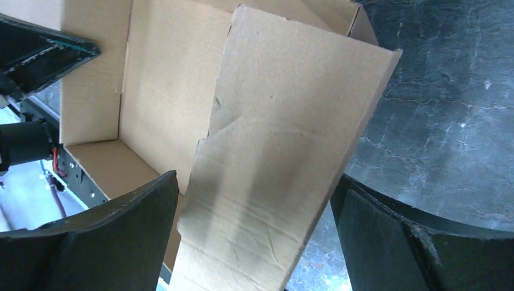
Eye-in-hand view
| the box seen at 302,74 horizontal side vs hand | right |
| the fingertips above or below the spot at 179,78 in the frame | below |
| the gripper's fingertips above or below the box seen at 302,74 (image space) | below |
